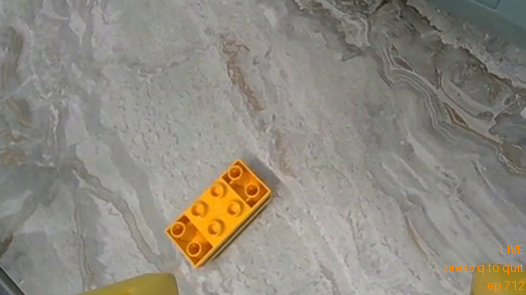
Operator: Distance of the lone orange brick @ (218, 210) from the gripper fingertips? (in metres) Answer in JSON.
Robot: {"estimate_m": 0.222}
